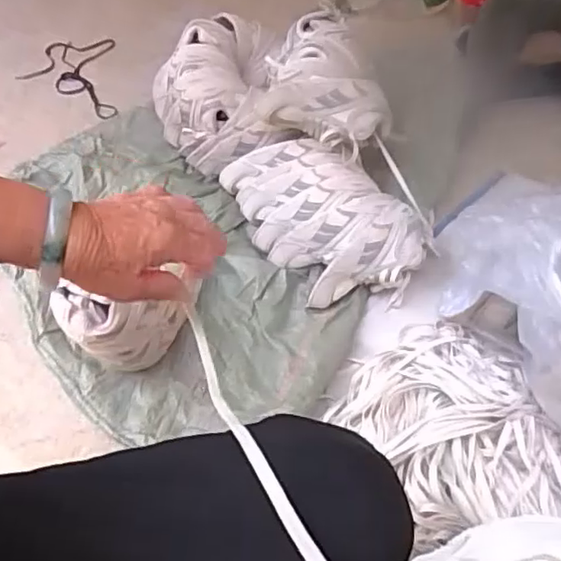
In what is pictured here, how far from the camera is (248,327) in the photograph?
0.925 meters

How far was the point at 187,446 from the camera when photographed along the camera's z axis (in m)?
0.395

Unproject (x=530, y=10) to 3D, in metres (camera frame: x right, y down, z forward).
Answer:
(0.448, -0.487, 1.048)

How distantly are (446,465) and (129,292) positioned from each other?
44.1 centimetres

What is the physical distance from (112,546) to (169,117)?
3.060 ft

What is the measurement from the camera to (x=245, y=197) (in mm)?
1023

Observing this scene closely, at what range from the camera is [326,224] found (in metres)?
0.908

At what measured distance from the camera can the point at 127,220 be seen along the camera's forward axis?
396 millimetres

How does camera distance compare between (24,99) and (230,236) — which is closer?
(230,236)

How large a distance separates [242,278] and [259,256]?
0.185 ft

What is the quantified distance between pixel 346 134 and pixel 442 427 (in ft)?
1.521

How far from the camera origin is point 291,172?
954mm

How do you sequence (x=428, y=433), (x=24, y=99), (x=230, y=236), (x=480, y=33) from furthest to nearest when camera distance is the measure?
1. (x=24, y=99)
2. (x=480, y=33)
3. (x=230, y=236)
4. (x=428, y=433)

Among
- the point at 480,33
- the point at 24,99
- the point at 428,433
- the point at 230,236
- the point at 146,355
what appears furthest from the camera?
the point at 24,99

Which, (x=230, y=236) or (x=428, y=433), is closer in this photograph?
(x=428, y=433)

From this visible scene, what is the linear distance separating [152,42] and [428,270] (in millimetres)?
973

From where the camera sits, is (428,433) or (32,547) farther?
(428,433)

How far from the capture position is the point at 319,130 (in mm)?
983

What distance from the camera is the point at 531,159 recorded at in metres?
1.001

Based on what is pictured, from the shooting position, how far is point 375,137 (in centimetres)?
96.4

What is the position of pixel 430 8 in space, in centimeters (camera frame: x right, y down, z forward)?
(36.5, -67.0, 142.9)

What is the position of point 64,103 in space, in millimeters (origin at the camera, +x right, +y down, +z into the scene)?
(-513, -425, 1405)

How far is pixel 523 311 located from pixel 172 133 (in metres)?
0.756
